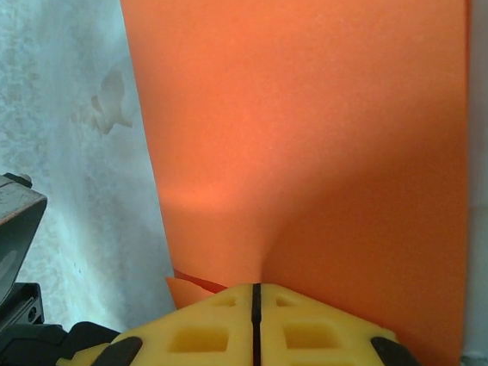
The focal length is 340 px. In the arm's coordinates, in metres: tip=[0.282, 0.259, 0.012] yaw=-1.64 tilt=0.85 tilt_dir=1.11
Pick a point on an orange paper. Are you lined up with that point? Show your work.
Orange paper: at (303, 85)
Where the gripper would land if it went straight down: (265, 297)
Error right in the image ≈ 0.013 m
Error up in the image ≈ 0.057 m
Image right, in the arm's axes = (cos(yaw), sin(yaw)) = (cos(-1.64), sin(-1.64)) = (-0.069, -0.998)
Image up, in the arm's axes = (-sin(yaw), cos(yaw)) = (0.998, -0.069)
Move = error right × image right + error up × image up = 0.013 × (-0.069, -0.998) + 0.057 × (0.998, -0.069) = (0.056, -0.017) m
Target = tip + move = (0.282, 0.259) + (0.056, -0.017) = (0.338, 0.242) m
Length of the move = √(0.056² + (-0.017)²) = 0.059 m
Lined up (within 0.02 m)? 0.059 ≥ 0.02, so no
